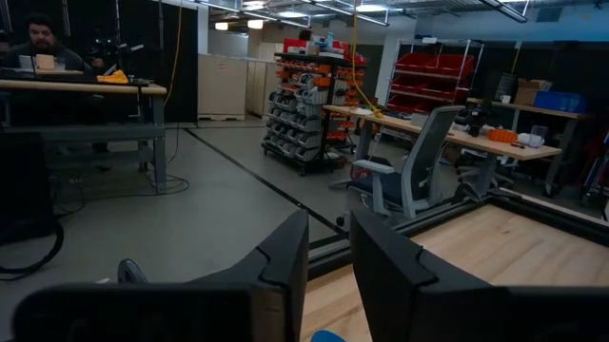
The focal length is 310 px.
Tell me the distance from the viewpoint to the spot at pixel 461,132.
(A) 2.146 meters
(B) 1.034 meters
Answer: (A)
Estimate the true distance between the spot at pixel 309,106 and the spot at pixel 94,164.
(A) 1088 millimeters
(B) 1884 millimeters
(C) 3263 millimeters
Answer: (B)
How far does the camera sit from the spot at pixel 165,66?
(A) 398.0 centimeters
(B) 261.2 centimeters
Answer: (A)
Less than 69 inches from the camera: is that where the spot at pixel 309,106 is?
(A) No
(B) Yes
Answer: (A)
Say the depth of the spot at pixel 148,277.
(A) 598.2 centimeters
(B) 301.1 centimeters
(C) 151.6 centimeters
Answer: (C)
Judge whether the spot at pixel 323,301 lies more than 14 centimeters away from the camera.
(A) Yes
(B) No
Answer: (A)
